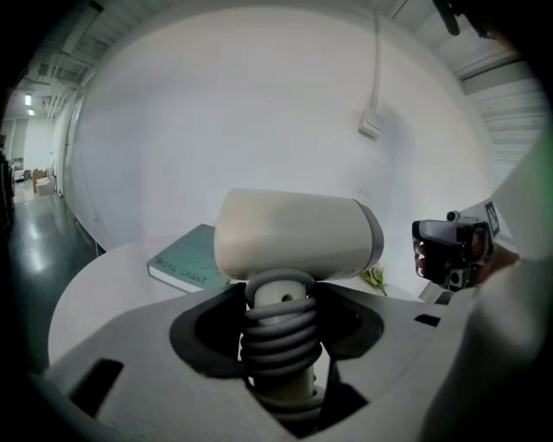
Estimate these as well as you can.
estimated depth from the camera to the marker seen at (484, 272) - marker not visible
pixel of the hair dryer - (294, 235)
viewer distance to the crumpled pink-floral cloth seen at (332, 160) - not in frame
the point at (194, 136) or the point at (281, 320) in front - the point at (281, 320)
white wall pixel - (258, 113)
